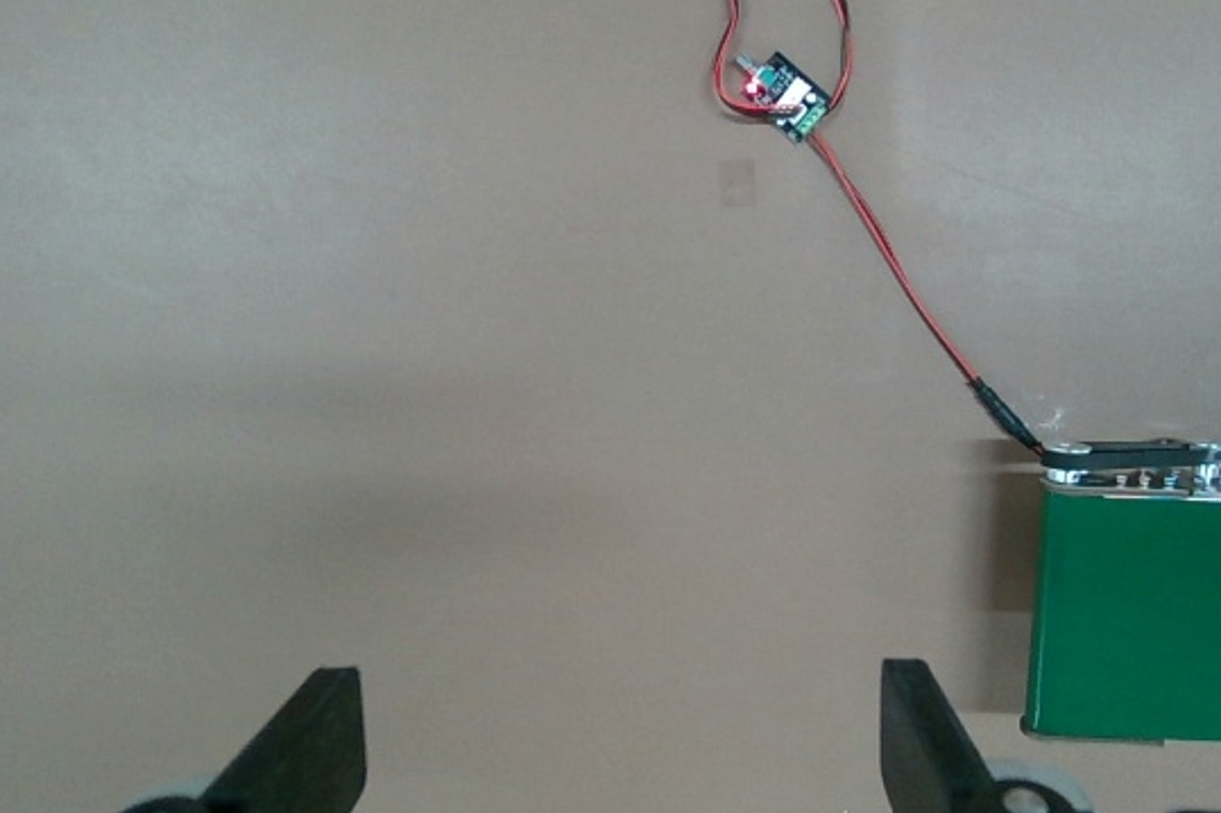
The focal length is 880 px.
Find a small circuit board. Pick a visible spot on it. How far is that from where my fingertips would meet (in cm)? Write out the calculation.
Where the fingertips would meet: at (627, 683), depth ≈ 16.4 cm
Small circuit board: at (778, 82), depth ≈ 54.7 cm
Ahead = object depth - fingertip depth = 54.7 - 16.4 = 38.3 cm
Right of the fingertips ≈ 7.0 cm
Down from the fingertips ≈ -23.0 cm
Straight-line distance = √(ahead² + right² + down²) = √(38.3² + 7.0² + (-23.0)²) = 45.2 cm
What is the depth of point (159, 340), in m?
0.577
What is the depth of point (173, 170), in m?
0.566
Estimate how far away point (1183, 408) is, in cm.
57.4
